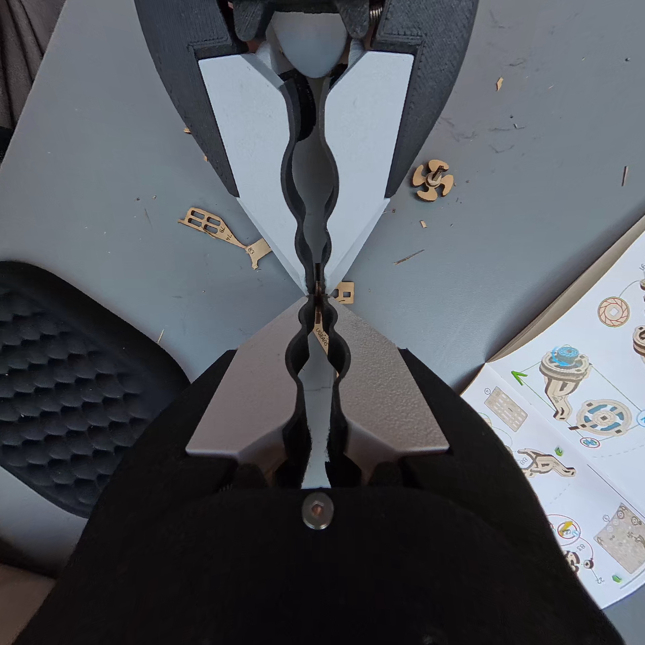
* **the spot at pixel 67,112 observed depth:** 7 inches
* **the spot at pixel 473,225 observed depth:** 6 inches
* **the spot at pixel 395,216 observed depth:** 6 inches
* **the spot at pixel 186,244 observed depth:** 7 inches
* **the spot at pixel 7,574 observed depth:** 8 inches
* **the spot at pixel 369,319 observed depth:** 6 inches
